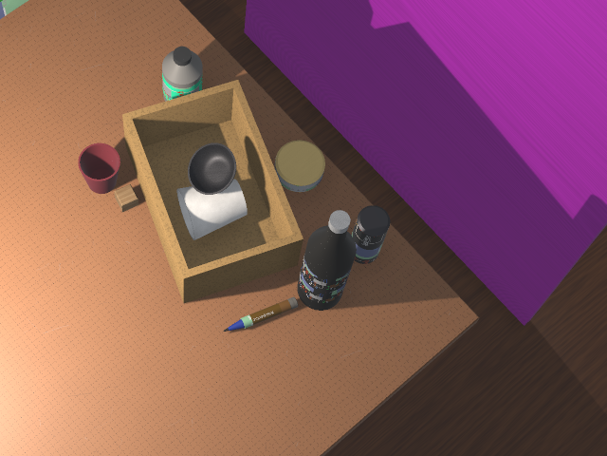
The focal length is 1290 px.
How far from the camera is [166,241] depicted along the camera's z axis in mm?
2060

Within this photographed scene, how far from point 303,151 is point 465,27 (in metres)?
0.392

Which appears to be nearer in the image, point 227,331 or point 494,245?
point 227,331

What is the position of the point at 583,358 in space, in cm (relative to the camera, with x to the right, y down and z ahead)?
(63.2, 29.4, 290.6)

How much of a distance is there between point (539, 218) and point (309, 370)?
696 mm

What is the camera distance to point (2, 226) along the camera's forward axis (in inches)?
83.82

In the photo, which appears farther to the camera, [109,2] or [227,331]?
[109,2]

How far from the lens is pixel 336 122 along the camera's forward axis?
3044mm

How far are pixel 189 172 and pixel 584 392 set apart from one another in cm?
121.7

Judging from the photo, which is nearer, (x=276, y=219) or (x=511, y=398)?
(x=276, y=219)

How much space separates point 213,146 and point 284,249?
0.207 m

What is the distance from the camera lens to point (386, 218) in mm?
2046

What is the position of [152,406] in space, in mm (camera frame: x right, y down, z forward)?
(-239, 281, 2038)

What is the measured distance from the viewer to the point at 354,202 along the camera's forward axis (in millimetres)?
2198

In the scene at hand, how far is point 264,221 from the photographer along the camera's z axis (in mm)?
2168

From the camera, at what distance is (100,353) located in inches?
81.19

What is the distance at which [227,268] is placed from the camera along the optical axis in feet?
6.650

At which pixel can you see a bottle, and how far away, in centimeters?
[327,263], 193.7 centimeters

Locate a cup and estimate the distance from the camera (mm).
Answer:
(211,209), 2083 mm
